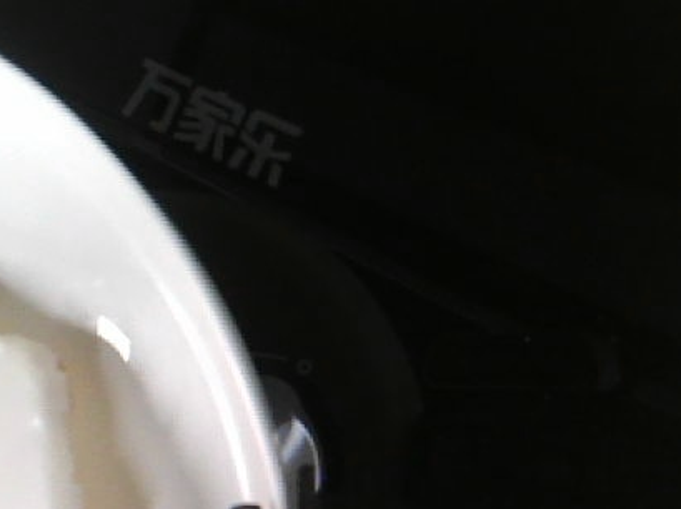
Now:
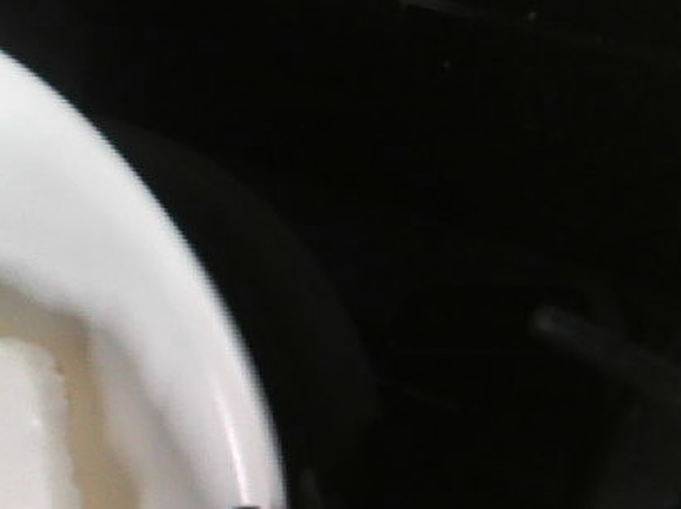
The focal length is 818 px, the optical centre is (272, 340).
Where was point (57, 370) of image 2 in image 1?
moved
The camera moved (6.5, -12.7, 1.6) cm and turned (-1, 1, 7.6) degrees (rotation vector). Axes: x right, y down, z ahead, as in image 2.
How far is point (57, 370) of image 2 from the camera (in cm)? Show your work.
Match in image 1: it moved, so can't triangulate
Estimated depth: about 13.1 cm
